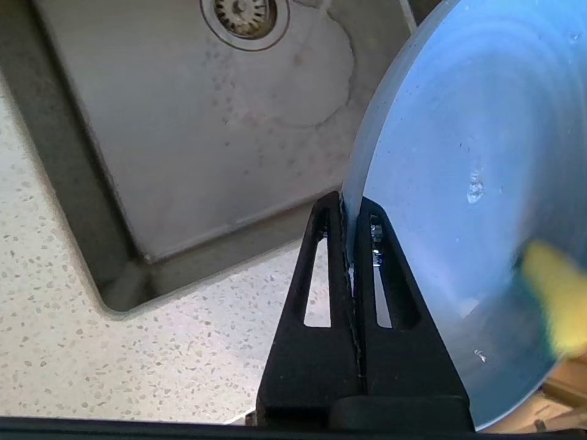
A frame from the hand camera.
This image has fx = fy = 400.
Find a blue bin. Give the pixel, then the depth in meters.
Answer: Not in view.
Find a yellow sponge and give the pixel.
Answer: (x=566, y=300)
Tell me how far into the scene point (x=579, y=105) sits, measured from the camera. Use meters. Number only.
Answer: 0.192
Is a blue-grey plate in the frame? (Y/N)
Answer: Y.
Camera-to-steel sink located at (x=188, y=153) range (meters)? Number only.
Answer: 0.508
